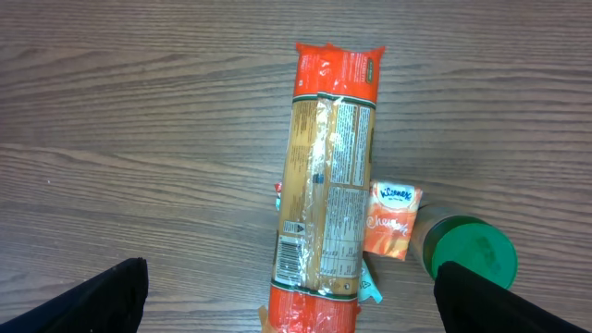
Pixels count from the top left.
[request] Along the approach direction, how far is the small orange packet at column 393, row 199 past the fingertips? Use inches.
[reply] 7.1
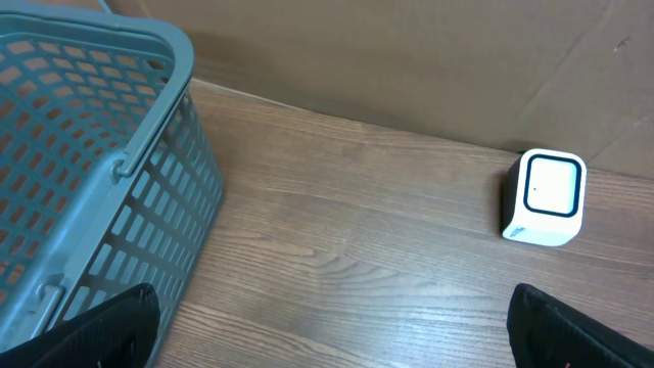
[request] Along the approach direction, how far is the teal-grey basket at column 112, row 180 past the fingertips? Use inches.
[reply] 7.0
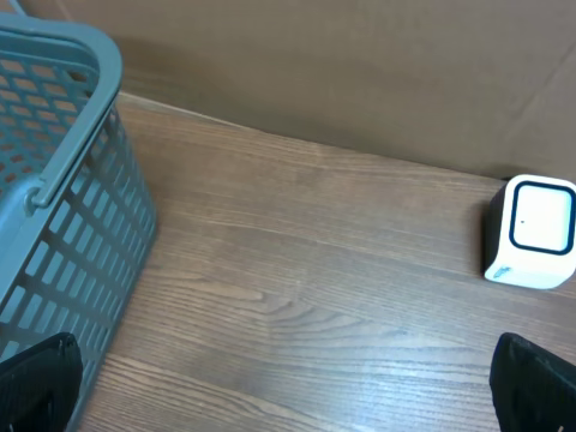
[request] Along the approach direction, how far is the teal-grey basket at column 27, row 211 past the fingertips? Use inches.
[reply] 7.0
